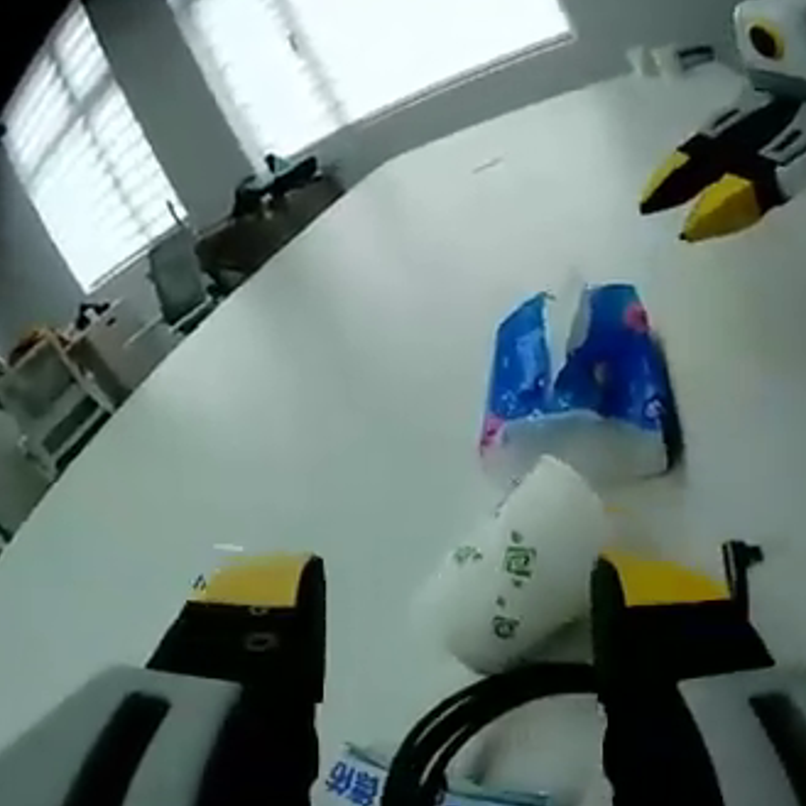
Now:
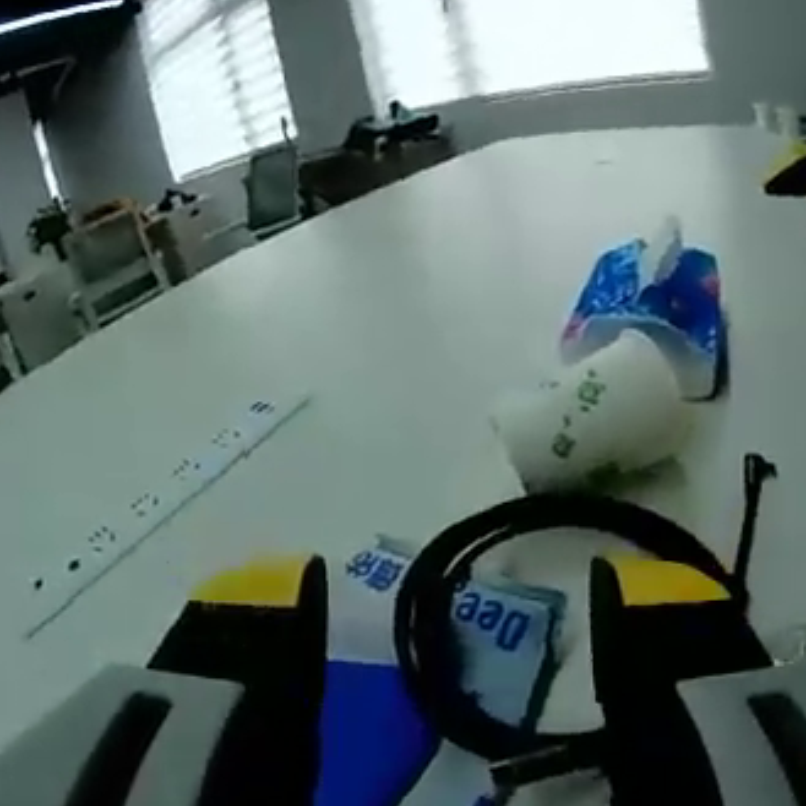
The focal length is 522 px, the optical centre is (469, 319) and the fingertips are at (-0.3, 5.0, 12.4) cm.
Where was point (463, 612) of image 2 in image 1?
out of view
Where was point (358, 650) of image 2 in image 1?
out of view
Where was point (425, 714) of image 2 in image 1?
out of view
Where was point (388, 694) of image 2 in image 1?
out of view
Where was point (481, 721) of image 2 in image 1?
out of view
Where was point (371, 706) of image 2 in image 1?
out of view
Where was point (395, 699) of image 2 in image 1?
out of view
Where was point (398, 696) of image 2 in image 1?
out of view
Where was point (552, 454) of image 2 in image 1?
[496, 638]
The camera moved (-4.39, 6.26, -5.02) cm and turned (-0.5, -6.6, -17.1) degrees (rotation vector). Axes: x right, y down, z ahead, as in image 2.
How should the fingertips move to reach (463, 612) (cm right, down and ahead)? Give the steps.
In image 1: out of view, so can't triangulate
Estimated depth ≈ 17.8 cm
Right of the camera ≈ -0.2 cm
Down from the camera ≈ 11.3 cm
Offset = (right, down, depth) - fingertips = (-0.2, 11.3, 17.8) - (-0.3, 5.0, 12.4) = (0.1, 6.3, 5.4) cm
Would closing now pinch that exact spot? no
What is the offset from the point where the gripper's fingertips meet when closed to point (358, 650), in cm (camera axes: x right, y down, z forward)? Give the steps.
In image 1: out of view, so can't triangulate
Estimated depth ≈ 16.7 cm
Right of the camera ≈ -4.2 cm
Down from the camera ≈ 12.7 cm
Offset = (right, down, depth) - fingertips = (-4.2, 12.7, 16.7) - (-0.3, 5.0, 12.4) = (-3.9, 7.7, 4.3) cm
Would closing now pinch that exact spot? no
